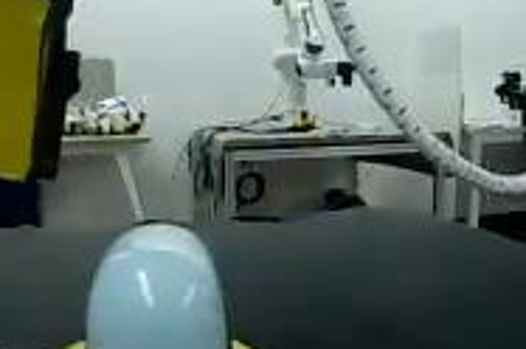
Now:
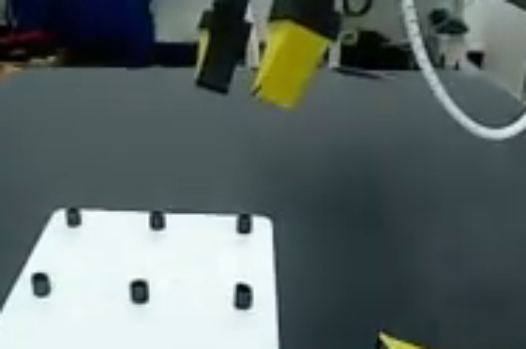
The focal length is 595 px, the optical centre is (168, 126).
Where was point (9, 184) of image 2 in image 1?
out of view
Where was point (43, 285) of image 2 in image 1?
out of view
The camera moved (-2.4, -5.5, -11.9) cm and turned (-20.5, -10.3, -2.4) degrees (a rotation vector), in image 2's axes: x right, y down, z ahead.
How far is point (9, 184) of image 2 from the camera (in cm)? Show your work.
Match in image 1: out of view, so can't triangulate
Estimated depth ~ 49.5 cm
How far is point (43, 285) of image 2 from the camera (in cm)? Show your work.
Match in image 1: out of view, so can't triangulate
Estimated depth ~ 33.7 cm
